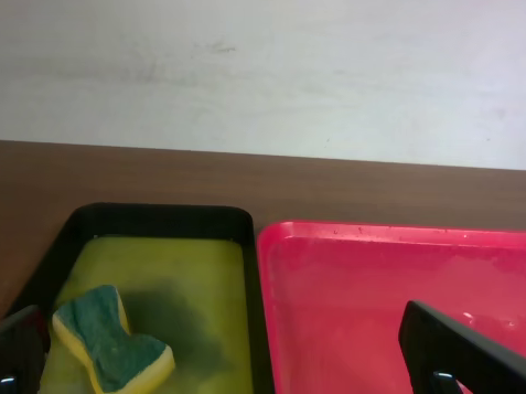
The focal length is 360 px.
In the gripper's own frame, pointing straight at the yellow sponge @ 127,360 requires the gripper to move down.
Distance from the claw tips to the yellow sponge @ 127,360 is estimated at 7.0 in.
